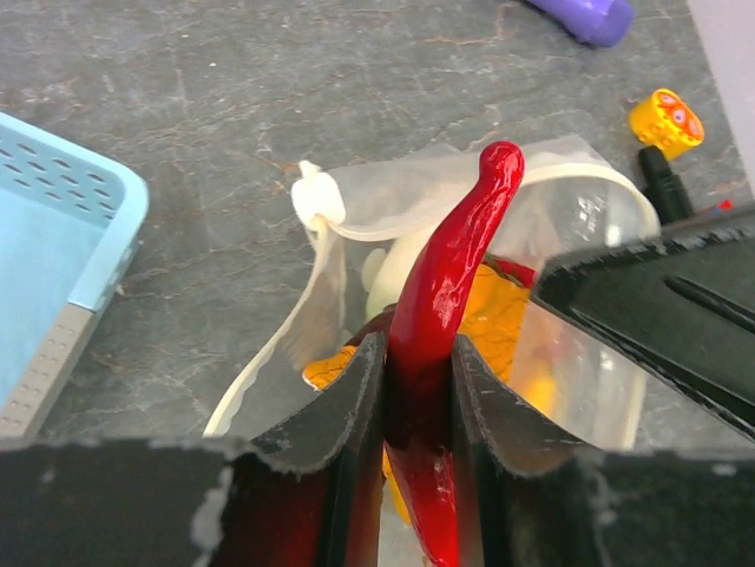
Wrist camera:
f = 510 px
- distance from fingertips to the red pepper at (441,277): 0.038 m
